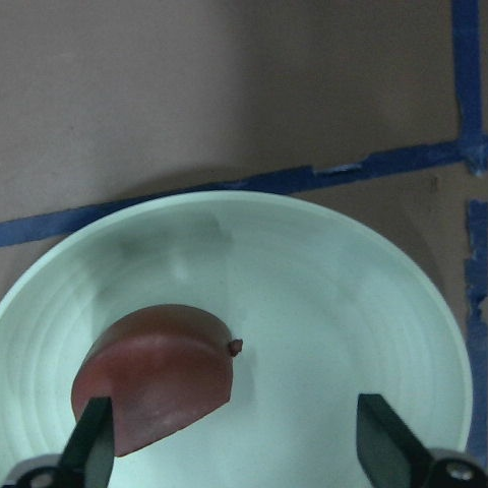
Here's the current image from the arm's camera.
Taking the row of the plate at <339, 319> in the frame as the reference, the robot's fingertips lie below it.
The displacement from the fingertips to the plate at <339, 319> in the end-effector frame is 5 cm to the right, 2 cm up and 4 cm forward.
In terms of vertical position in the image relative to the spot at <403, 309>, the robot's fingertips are further down.
